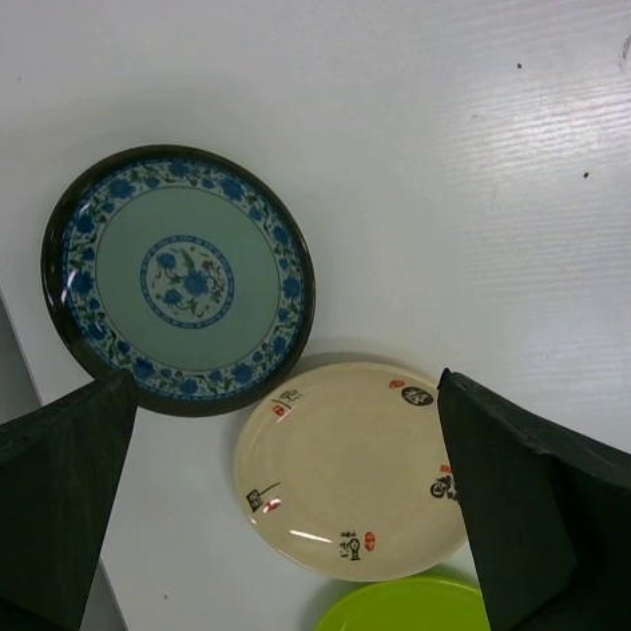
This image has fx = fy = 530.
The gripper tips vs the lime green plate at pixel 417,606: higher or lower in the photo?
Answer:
The gripper tips are higher in the photo.
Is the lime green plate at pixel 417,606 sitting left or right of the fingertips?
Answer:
For the lime green plate at pixel 417,606, it's right.
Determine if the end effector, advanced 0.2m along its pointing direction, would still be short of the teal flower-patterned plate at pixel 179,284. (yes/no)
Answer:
no
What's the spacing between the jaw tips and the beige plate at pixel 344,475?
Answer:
About 0.195m straight-line.
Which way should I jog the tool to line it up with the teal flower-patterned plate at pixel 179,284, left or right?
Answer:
That's left.
